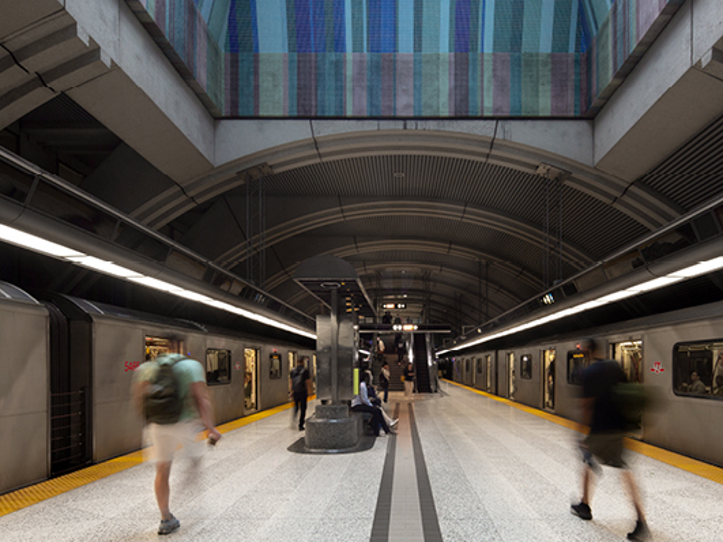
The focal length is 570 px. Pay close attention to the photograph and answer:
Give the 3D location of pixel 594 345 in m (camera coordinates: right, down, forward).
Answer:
(1.91, 0.61, 4.55)

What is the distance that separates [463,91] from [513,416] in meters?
7.87

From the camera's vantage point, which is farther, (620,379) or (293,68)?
(293,68)

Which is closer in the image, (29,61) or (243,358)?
(29,61)

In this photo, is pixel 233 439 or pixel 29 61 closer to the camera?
pixel 29 61

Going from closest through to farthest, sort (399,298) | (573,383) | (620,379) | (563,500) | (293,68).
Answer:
(620,379) → (563,500) → (293,68) → (573,383) → (399,298)

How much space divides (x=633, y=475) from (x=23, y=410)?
19.1 ft

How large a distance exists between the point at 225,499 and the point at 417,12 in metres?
7.60

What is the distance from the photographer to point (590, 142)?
9.19 metres

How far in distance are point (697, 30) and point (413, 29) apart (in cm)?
455

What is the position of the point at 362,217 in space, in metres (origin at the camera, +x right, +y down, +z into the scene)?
(0.05, -1.40, 14.85)

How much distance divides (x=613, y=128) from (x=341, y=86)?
433cm

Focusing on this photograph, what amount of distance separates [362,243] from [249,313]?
320 inches

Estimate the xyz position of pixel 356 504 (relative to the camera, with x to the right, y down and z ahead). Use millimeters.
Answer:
(-43, 2148, 5236)

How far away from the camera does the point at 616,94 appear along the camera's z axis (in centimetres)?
813

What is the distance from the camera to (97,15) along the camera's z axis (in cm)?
595

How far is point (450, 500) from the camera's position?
17.4ft

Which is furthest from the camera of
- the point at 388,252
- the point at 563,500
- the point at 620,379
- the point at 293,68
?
the point at 388,252

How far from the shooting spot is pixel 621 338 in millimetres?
9572

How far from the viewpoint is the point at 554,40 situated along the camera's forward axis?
357 inches

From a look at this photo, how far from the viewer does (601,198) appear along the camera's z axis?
32.4 ft

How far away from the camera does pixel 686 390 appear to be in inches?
292

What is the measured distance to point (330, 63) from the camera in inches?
369
